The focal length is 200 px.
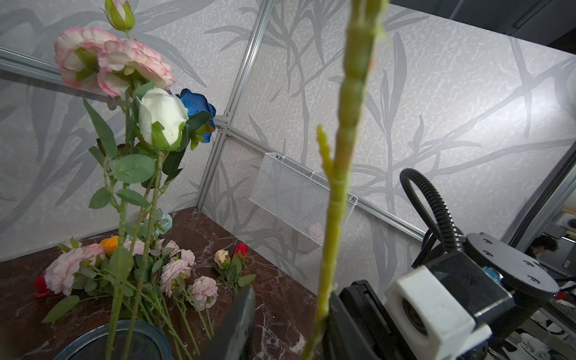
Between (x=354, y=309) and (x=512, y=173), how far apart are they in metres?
0.736

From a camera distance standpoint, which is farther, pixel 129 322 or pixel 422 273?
pixel 129 322

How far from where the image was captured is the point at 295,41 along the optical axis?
0.759 metres

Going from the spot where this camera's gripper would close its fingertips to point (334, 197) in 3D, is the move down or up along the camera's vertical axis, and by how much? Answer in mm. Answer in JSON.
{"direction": "up", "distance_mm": 45}

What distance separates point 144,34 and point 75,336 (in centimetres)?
61.2

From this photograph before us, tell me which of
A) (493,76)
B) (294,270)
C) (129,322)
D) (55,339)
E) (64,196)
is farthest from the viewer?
(294,270)

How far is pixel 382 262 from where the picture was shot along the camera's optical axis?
2.348ft

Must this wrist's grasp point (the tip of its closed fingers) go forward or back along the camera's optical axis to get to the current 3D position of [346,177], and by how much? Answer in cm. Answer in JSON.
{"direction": "back", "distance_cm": 3.1}

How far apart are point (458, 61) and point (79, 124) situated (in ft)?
3.344

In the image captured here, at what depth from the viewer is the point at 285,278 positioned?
75.6 cm

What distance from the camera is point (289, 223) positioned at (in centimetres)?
69.9

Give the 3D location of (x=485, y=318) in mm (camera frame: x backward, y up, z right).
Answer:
(-96, -62, 95)

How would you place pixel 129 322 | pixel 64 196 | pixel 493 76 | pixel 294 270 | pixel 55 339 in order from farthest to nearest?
pixel 294 270, pixel 493 76, pixel 64 196, pixel 55 339, pixel 129 322

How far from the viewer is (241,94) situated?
2.786 feet

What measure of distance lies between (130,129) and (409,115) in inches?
28.84

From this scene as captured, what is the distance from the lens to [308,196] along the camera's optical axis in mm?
769

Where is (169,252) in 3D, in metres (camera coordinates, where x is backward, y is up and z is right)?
(-0.568, -0.193, -0.332)

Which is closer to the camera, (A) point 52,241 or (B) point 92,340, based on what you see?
(B) point 92,340

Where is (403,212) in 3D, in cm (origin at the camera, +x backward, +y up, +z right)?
(-68.2, -10.6, 39.5)

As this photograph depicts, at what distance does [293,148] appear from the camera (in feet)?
2.614

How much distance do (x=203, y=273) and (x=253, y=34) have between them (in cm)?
81.8

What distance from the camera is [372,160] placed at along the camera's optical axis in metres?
0.703

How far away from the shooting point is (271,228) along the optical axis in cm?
85.4

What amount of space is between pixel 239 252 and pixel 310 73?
0.661 metres

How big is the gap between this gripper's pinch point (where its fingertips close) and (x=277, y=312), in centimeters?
61.0

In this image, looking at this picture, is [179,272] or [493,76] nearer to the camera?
[179,272]

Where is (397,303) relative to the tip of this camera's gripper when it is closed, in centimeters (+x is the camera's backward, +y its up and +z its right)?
(-2.0, -1.5, 6.3)
